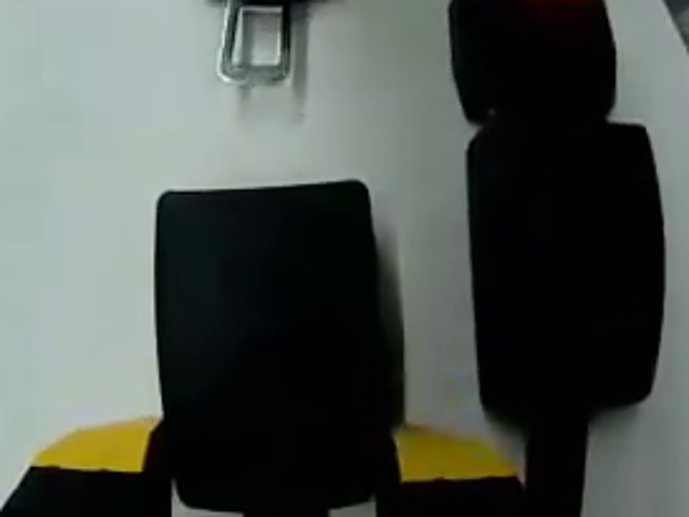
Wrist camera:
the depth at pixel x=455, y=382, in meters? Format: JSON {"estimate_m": 0.145}
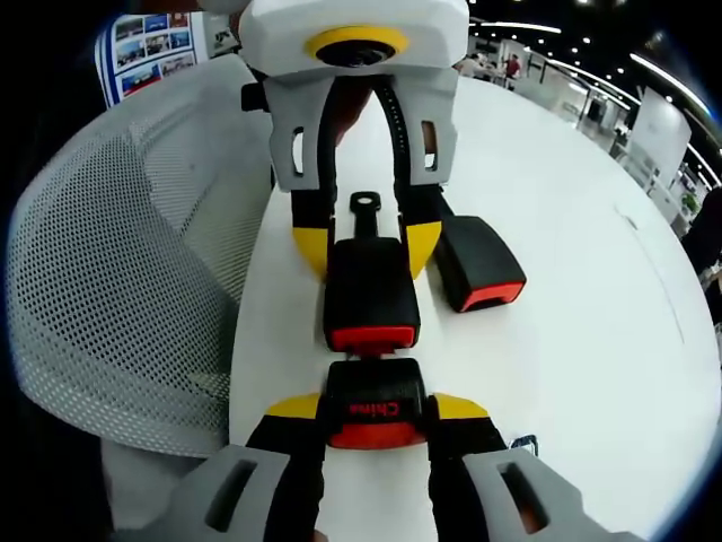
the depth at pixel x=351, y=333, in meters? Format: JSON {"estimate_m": 0.129}
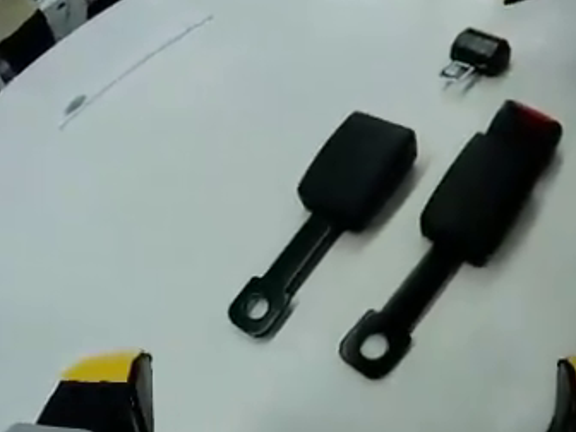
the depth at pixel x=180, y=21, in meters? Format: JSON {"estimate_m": 0.494}
